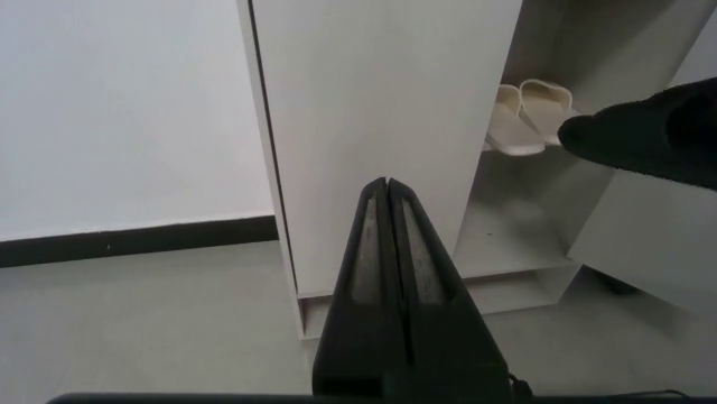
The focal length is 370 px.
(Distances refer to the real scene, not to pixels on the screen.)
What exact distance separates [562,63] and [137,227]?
2.891ft

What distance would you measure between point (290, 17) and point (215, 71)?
1.128 feet

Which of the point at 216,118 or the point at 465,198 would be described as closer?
the point at 465,198

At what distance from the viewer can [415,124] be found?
0.39m

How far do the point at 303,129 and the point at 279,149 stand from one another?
33 mm

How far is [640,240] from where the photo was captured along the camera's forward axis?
552 millimetres

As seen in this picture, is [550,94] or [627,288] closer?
[550,94]

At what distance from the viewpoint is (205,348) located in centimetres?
66.3

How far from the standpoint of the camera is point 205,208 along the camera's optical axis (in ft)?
2.50

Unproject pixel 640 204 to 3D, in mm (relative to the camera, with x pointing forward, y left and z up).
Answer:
(522, -411, 3)

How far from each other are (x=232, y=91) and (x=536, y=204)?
620mm

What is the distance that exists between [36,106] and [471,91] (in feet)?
2.21

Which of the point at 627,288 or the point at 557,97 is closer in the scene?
the point at 557,97

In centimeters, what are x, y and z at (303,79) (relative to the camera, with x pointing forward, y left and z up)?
(33.9, 5.0, 11.9)

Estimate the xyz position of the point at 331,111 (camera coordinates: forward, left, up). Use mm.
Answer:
(366, 26, 95)

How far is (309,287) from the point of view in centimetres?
54.4

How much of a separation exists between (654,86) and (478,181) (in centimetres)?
35.4

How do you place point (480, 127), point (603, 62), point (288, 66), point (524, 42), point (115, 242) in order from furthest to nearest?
point (115, 242), point (524, 42), point (603, 62), point (480, 127), point (288, 66)

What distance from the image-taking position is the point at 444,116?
394 mm

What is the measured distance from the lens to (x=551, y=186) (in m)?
0.69

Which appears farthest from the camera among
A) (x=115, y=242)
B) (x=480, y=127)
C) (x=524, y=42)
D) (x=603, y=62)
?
(x=115, y=242)

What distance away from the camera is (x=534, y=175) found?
2.452 feet

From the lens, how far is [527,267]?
0.64m
